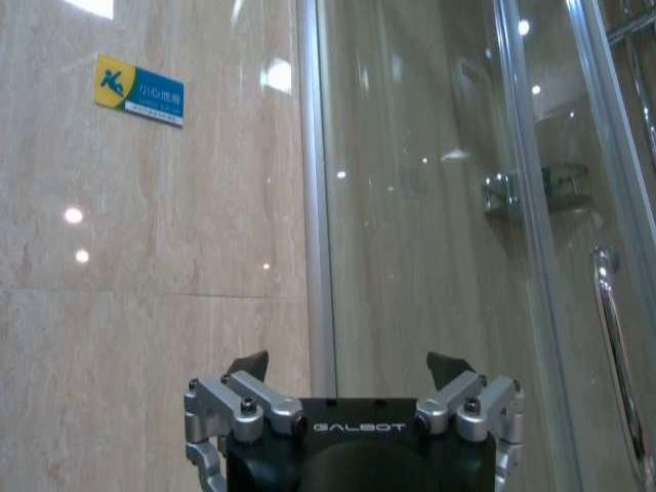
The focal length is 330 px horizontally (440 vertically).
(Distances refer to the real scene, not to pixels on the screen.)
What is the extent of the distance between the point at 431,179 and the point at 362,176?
14.7 centimetres

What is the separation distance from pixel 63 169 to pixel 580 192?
61.8 centimetres

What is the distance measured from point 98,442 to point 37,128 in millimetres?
318

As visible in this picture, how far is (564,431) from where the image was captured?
307 mm

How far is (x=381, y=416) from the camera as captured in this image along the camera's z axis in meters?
0.127

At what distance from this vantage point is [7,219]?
0.405m

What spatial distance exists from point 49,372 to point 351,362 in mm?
413

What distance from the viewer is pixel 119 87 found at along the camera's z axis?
1.665 feet

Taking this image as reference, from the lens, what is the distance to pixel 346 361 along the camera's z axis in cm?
58.0

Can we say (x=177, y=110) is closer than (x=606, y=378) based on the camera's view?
No

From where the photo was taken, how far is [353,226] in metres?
0.607

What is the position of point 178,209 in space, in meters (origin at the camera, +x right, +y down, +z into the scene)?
(-0.242, -0.048, 0.526)

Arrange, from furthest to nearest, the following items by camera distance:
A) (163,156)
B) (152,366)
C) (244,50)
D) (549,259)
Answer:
1. (244,50)
2. (163,156)
3. (152,366)
4. (549,259)

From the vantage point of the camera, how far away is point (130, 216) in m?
0.484

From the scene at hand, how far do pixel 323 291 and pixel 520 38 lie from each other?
413 mm

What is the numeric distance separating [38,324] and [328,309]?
0.413 meters

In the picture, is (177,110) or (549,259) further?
(177,110)

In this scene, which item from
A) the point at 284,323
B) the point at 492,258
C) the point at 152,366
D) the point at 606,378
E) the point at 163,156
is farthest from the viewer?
the point at 284,323

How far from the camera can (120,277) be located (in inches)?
18.18

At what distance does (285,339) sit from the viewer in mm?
589

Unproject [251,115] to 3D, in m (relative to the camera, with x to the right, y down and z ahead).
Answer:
(-0.154, -0.194, 0.640)

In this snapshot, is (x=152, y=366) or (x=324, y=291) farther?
(x=324, y=291)

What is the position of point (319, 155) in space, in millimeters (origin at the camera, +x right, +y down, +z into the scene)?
(-25, -144, 679)
